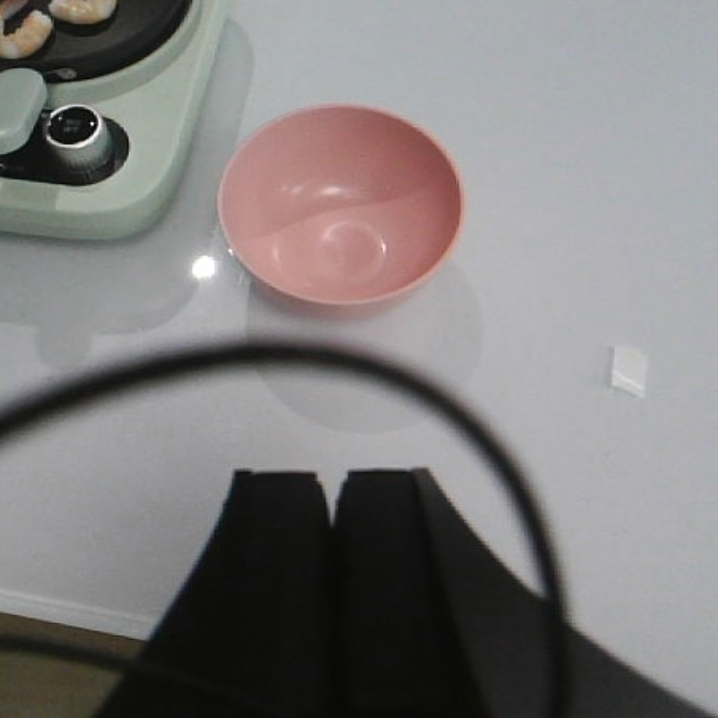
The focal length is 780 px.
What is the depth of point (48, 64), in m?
0.454
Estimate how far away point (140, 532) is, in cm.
39.6
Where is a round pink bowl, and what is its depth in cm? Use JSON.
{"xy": [342, 200], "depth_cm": 47.7}
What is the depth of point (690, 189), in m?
0.498
